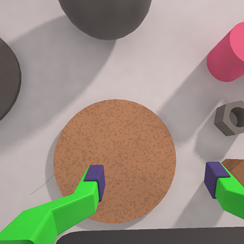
The 3D distance between the nut at pixel 241,115 and the coaster at pixel 123,155 comes to 10.5 cm.
The depth of the coaster at pixel 123,155 is 14.4 cm.
The nut at pixel 241,115 has a depth from the camera of 15.3 cm.
